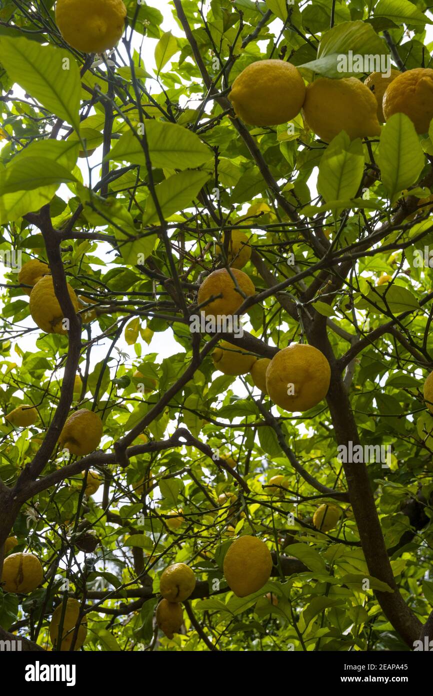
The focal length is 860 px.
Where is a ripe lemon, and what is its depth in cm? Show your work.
Pixel: (340, 108)
Edge pixels: (305, 99), (377, 117)
Span in pixels = sqrt((377 - 305)^2 + (117 - 99)^2) = 74 px
Real span ≈ 8.8 cm
Depth = focal length * real span / span in pixels = 860 * 8.8 / 74 = 102.3 cm
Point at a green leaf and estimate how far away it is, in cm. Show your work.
Pixel: (162, 146)
Edge pixels: (114, 146), (208, 148)
Span in pixels = sqrt((208 - 114)^2 + (148 - 146)^2) = 94 px
Real span ≈ 9.9 cm
Depth = focal length * real span / span in pixels = 860 * 9.9 / 94 = 90.6 cm
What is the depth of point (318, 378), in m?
1.166
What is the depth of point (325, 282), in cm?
144.6
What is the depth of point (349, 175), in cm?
96.9
